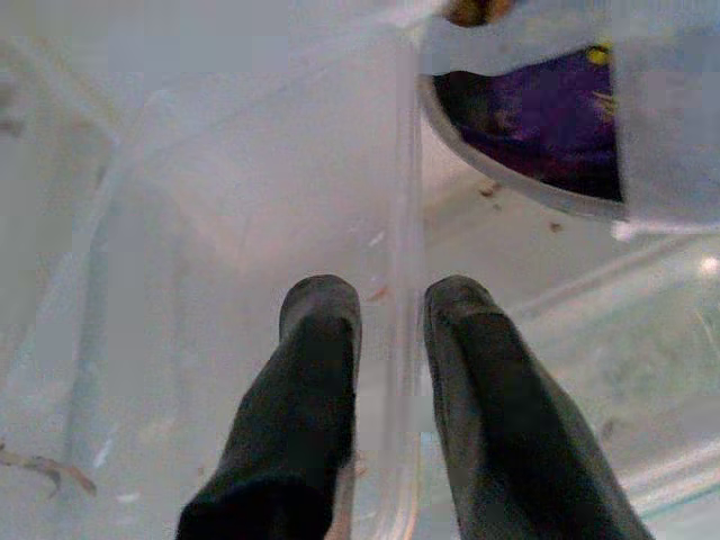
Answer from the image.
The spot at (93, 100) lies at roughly 0.235 meters from the camera.
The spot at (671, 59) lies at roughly 0.138 meters from the camera.
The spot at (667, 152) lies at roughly 0.129 meters from the camera.
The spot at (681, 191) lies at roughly 0.125 meters from the camera.
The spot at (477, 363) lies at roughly 0.065 meters from the camera.
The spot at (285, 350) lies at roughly 0.069 meters from the camera.
